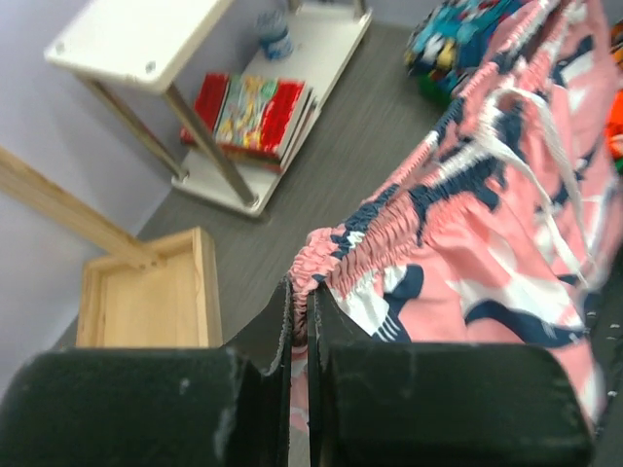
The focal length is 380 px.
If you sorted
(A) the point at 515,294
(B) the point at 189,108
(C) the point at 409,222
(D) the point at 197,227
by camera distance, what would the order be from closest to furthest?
1. (C) the point at 409,222
2. (A) the point at 515,294
3. (B) the point at 189,108
4. (D) the point at 197,227

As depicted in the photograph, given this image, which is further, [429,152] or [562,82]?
[562,82]

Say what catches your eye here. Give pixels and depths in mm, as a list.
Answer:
- shorts (487, 195): 188 mm

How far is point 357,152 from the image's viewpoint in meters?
0.717

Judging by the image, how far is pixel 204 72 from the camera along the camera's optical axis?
737mm

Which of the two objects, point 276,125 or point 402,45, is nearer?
point 276,125

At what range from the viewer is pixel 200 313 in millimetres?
595

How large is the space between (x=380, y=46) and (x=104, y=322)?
78.3 cm

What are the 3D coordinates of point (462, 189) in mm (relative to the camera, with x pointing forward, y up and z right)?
(183, 22, 72)

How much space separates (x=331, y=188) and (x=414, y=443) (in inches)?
26.62

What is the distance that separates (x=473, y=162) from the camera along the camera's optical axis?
0.600ft

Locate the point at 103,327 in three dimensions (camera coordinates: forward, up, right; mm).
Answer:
(678, -164, -374)

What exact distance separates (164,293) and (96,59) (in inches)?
15.51

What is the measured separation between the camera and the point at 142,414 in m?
0.030

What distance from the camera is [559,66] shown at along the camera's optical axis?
0.719 feet

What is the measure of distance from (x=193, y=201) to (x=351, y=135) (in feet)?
1.108

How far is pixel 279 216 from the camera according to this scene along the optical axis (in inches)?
27.46

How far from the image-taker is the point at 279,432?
60 mm
